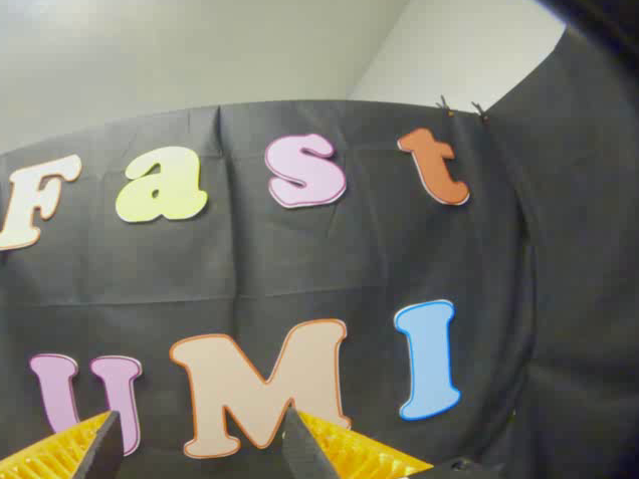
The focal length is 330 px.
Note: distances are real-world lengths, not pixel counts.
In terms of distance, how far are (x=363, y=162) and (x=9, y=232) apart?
968 millimetres

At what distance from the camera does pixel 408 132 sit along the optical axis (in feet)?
3.057

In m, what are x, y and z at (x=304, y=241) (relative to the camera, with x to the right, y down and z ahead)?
(-0.031, 0.005, 0.727)

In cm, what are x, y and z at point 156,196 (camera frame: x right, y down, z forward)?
(-37.4, -12.7, 70.3)

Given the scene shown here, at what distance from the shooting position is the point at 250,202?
740mm

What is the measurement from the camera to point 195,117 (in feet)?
2.677

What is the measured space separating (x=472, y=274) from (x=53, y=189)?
1121 millimetres

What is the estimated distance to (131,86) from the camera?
1761 mm

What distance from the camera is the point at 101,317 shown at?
56.9 centimetres

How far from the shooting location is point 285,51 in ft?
6.243

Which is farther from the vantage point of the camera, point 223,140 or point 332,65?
point 332,65

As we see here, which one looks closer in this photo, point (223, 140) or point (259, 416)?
point (259, 416)

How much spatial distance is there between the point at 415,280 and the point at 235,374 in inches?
18.20

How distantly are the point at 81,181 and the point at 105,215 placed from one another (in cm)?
15.7

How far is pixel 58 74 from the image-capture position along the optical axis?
1.406m

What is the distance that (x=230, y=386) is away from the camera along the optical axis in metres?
0.576

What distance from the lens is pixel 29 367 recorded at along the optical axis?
47.8cm

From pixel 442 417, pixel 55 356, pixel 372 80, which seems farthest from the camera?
pixel 372 80

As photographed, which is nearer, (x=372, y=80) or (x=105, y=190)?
(x=105, y=190)

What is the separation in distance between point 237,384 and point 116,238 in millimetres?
462

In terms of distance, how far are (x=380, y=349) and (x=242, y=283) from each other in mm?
339

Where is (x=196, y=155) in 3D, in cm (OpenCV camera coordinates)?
(-29.0, -25.1, 76.2)

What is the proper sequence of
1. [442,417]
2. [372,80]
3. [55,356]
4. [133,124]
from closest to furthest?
[55,356]
[442,417]
[133,124]
[372,80]
